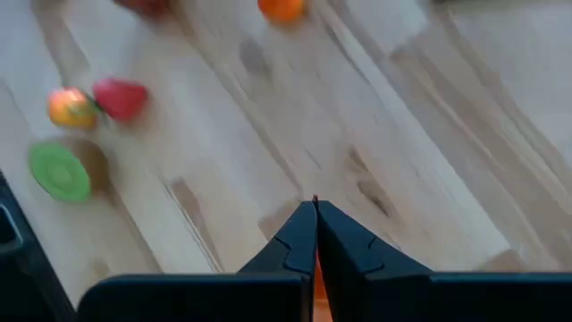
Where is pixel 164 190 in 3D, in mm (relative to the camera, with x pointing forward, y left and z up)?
(229, 102, -24)

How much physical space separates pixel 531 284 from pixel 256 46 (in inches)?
8.33

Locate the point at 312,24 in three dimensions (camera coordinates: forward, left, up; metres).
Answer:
(0.204, -0.015, 0.096)

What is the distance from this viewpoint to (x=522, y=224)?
175mm

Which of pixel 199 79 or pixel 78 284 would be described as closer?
pixel 199 79

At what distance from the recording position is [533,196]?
174 millimetres

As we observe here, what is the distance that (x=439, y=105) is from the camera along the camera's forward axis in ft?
0.610

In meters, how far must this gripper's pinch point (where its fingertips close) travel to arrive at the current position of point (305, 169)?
0.096

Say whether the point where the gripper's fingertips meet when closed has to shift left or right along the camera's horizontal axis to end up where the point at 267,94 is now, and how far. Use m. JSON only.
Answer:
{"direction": "left", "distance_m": 0.028}

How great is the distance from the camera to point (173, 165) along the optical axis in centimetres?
22.7

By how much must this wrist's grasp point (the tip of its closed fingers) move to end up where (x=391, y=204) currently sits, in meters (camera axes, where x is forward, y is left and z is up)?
(0.083, -0.056, -0.010)

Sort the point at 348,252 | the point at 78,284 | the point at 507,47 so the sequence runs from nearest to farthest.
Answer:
the point at 348,252
the point at 507,47
the point at 78,284

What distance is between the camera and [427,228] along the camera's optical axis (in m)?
0.187

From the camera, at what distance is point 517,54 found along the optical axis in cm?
17.6

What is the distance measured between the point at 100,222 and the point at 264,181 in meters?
0.151

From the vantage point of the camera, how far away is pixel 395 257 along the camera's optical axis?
6.4 cm

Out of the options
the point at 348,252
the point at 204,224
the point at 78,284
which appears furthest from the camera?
the point at 78,284

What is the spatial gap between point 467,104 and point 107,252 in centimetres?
29.6

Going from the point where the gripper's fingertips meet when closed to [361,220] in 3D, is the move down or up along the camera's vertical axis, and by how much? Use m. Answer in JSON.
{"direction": "down", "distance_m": 0.022}

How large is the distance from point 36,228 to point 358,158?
0.288m

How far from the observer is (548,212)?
0.173m

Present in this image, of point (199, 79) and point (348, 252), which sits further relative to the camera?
point (199, 79)

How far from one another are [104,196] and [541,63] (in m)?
0.329

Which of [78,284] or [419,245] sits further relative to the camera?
[78,284]

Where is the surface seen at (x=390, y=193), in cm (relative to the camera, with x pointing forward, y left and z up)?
(19.2, -6.5, -2.2)

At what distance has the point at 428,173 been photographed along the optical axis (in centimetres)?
18.7
